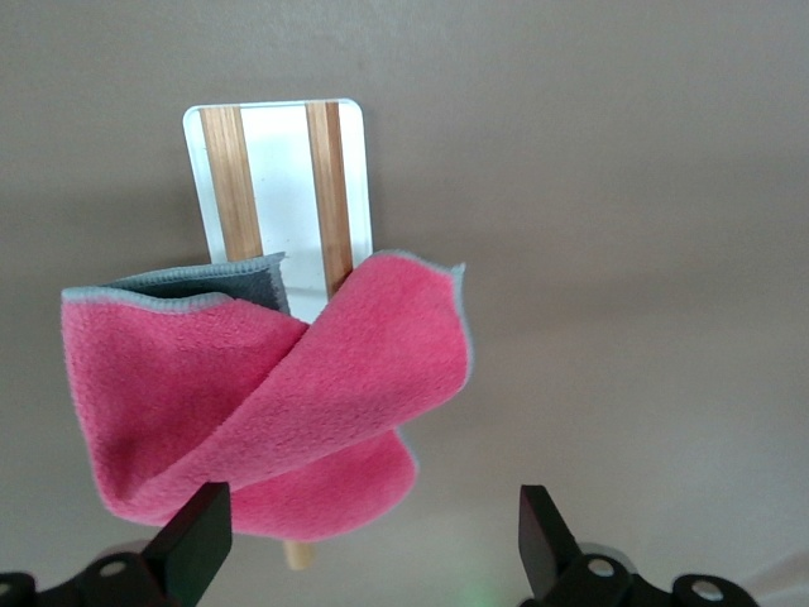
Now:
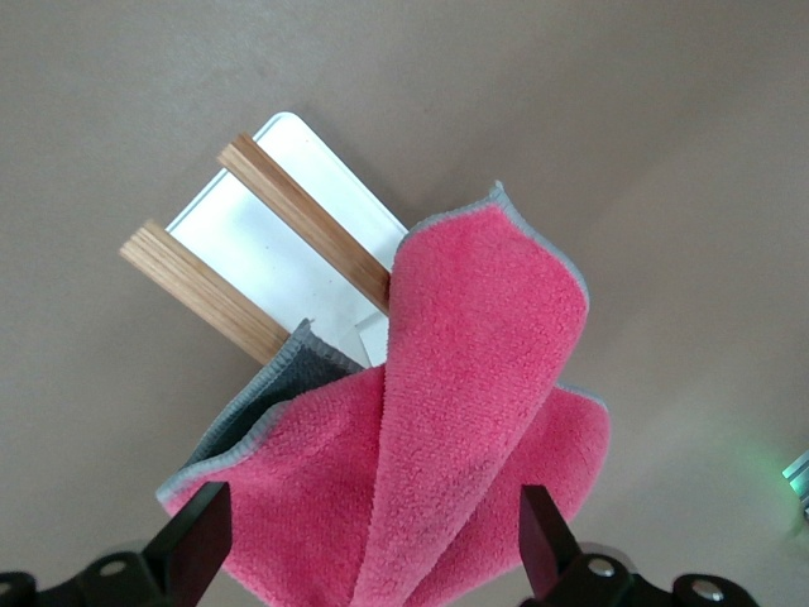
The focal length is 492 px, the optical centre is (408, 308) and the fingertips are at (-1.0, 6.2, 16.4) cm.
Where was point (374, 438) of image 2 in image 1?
[267, 368]
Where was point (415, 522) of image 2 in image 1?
[256, 445]
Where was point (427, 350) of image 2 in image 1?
[348, 335]
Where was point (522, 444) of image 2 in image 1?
[350, 453]
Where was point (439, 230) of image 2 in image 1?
[407, 265]
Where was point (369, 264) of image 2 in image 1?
[346, 251]
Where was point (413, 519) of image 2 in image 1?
[257, 441]
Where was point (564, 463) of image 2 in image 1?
[367, 488]
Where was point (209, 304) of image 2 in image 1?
[231, 190]
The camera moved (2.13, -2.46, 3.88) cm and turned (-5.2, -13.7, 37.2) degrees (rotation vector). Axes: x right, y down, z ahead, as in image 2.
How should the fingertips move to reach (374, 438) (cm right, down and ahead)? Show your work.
Match in image 1: (267, 368)
Lens distortion: small
With the camera's turn undone = (267, 368) rotated by (5.2, 13.7, -37.2) degrees = (429, 359)
Parallax in y = 359 - 438 = -79 px
Pixels from centre = 359 - 308 = 51 px
Depth = (focal length * move down - pixels from centre * move ahead) / parallax = (492 * (-2.46) - 51 * 3.88) / (-79) = (-1210.32 - 197.88) / (-79) = -1408.2 / (-79) = 17.8 cm
Right of the camera = (x - centre x) * depth / focal length = (374 - 408) * 17.8 / 492 = -1.2 cm
Down from the camera = (y - centre y) * depth / focal length = (438 - 308) * 17.8 / 492 = 4.7 cm
From the fingertips = (right, down, depth) - fingertips = (-1.2, 4.7, 17.8) - (-1.0, 6.2, 16.4) = (-0.2, -1.5, 1.4) cm
Would the fingertips close on that exact spot? no
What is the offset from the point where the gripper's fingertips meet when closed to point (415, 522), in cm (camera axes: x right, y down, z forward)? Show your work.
Match in image 1: (256, 445)
Lens distortion: small
With the camera's turn undone = (256, 445) rotated by (5.2, 13.7, -37.2) degrees = (466, 423)
Parallax in y = 423 - 522 = -99 px
Pixels from centre = 423 - 308 = 115 px
Depth = (focal length * move down - pixels from centre * move ahead) / parallax = (492 * (-2.46) - 115 * 3.88) / (-99) = (-1210.32 - 446.2) / (-99) = -1656.52 / (-99) = 16.7 cm
Right of the camera = (x - centre x) * depth / focal length = (415 - 408) * 16.7 / 492 = 0.2 cm
Down from the camera = (y - centre y) * depth / focal length = (522 - 308) * 16.7 / 492 = 7.3 cm
From the fingertips = (right, down, depth) - fingertips = (0.2, 7.3, 16.7) - (-1.0, 6.2, 16.4) = (1.2, 1.1, 0.3) cm
Would the fingertips close on that exact spot? maybe
